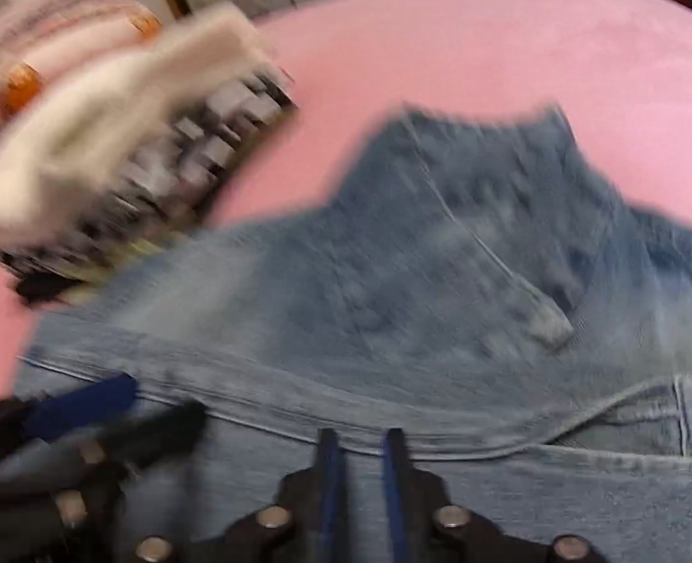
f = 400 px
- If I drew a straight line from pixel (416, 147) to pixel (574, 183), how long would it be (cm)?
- 9.2 centimeters
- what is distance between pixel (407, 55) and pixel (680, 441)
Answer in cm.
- 47.1 centimeters
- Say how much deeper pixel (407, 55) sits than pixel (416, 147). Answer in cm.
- 20.9 centimeters
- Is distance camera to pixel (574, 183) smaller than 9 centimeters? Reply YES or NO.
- NO
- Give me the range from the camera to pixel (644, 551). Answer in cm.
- 7.3 centimeters
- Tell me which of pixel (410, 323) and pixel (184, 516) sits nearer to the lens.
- Pixel (184, 516)
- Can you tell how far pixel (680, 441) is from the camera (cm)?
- 9.0 centimeters
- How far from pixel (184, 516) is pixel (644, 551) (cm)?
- 16.4 centimeters
